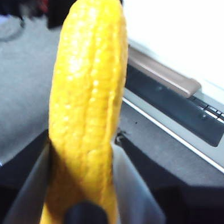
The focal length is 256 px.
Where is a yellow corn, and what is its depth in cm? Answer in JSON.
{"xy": [88, 88], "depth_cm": 10.8}
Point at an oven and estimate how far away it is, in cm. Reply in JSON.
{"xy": [191, 31], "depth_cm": 37.1}
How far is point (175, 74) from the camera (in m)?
0.343
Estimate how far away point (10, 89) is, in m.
0.628
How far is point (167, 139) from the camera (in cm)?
48.9
